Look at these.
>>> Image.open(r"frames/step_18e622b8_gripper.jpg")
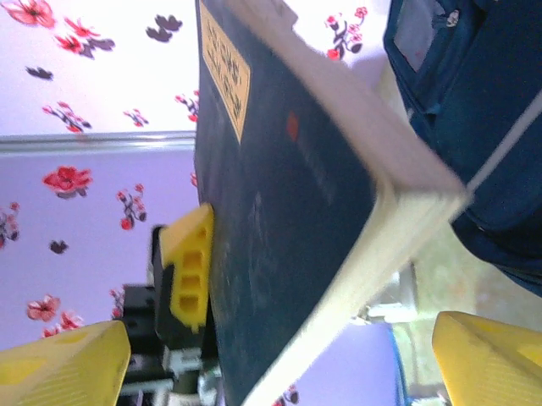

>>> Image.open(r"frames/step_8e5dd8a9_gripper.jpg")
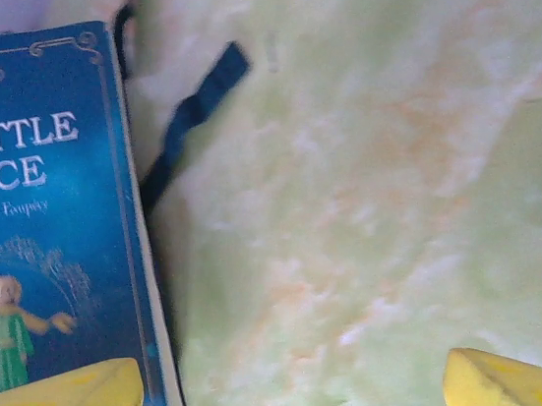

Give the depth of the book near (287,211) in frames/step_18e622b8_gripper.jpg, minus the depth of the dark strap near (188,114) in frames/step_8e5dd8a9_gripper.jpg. -6.4 inches
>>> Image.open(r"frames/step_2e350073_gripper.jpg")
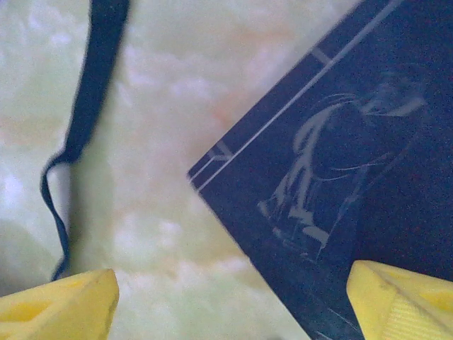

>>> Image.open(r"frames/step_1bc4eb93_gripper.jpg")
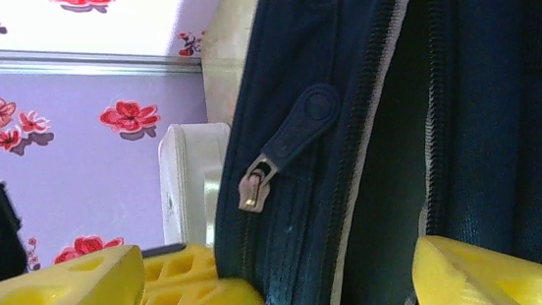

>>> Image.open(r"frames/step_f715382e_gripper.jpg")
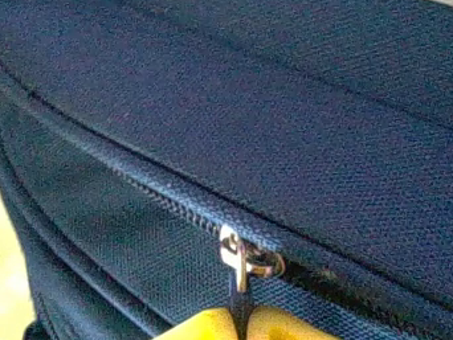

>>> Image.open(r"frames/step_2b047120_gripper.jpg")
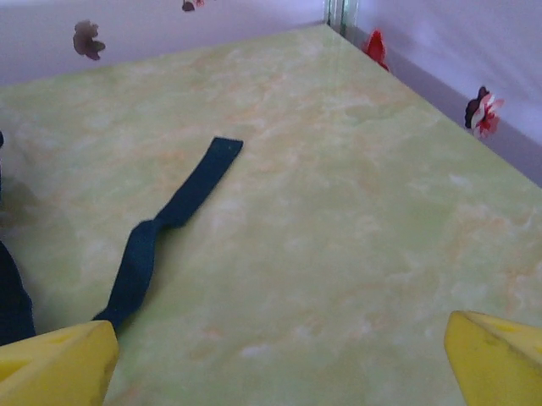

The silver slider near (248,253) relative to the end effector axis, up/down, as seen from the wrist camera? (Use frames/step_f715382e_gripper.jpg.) Up 0.4 inches
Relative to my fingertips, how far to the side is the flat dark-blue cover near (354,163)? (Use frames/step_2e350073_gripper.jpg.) Right 1.7 inches
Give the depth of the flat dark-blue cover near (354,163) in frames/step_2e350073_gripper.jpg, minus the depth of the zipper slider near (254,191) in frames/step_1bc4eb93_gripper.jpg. -1.0 inches
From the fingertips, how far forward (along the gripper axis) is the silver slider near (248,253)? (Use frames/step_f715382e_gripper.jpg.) 0.5 inches
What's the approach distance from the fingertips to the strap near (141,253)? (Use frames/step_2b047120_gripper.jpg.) 3.4 inches
